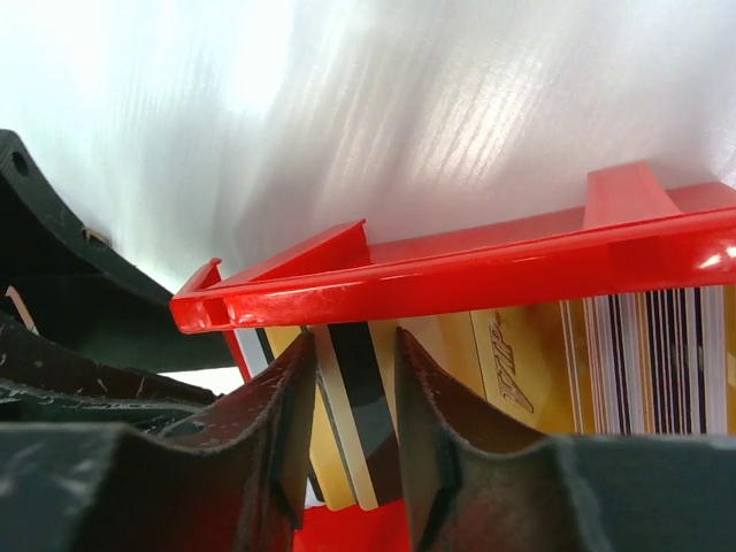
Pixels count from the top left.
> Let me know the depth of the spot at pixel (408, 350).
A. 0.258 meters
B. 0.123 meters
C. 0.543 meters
B
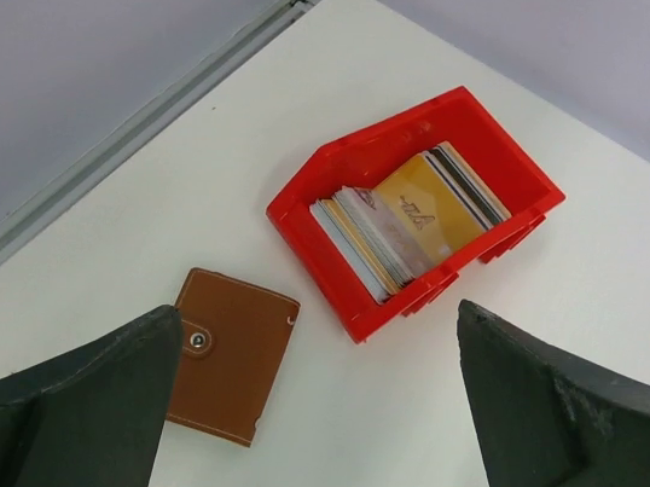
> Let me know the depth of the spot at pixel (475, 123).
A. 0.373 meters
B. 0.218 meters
A
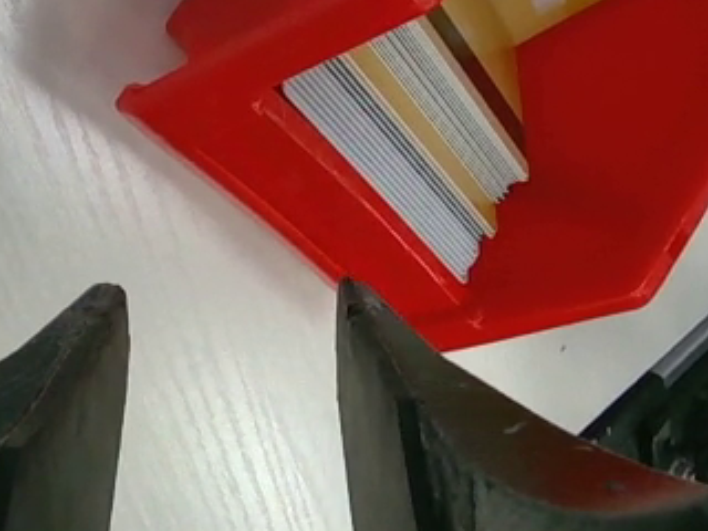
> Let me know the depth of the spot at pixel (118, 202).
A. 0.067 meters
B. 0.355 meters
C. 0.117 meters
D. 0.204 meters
D
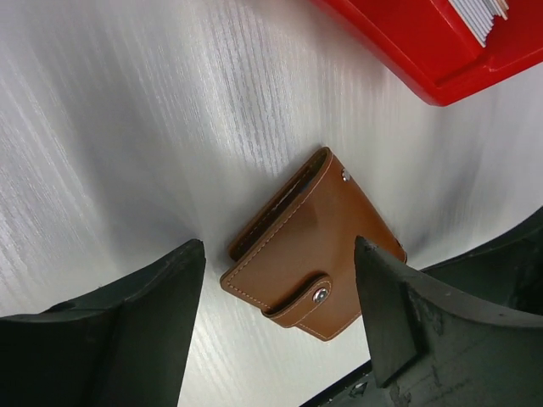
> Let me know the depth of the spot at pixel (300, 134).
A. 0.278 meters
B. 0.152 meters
B
